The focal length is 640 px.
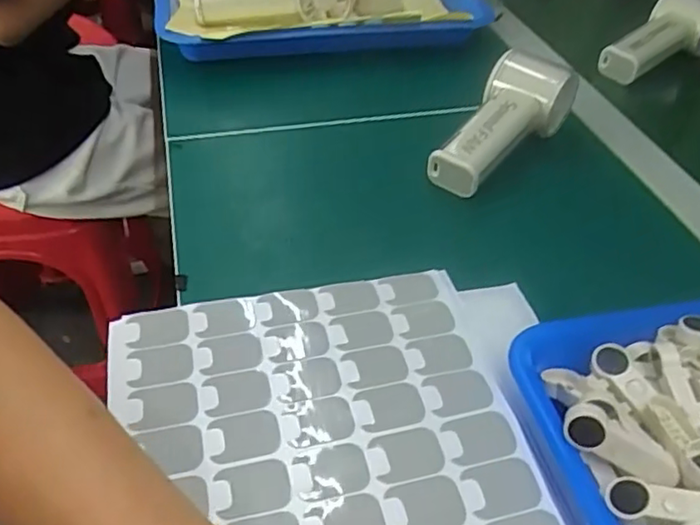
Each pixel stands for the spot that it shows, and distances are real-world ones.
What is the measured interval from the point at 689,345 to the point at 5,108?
2.566 ft

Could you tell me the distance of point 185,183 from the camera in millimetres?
561

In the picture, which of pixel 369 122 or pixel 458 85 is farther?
pixel 458 85

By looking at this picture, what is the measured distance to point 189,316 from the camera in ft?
1.192

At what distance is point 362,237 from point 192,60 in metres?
0.242

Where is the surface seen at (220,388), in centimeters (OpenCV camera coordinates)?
(-6.7, 6.5, 33.0)

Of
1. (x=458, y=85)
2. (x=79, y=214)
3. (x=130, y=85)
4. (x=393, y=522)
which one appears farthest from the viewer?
(x=130, y=85)

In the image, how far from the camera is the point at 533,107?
49.1 centimetres

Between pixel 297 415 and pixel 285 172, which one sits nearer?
pixel 297 415

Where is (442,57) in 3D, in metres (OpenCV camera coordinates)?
(0.100, -0.220, 0.683)

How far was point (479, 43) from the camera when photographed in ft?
2.233

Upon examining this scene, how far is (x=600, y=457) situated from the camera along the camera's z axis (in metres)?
0.283

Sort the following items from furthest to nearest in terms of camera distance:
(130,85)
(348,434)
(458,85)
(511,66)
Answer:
(130,85)
(458,85)
(511,66)
(348,434)

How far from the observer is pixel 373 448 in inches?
12.07

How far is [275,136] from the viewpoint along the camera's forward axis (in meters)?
0.529

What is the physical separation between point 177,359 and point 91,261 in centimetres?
70.0

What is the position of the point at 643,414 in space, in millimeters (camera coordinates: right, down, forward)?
(141, 73, 306)

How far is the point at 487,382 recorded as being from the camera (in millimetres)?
335

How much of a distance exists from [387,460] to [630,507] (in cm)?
10.6

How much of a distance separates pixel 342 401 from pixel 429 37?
1.436 feet

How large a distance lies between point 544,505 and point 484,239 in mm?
418

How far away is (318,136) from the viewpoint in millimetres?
542

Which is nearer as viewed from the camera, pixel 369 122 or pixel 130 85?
pixel 369 122
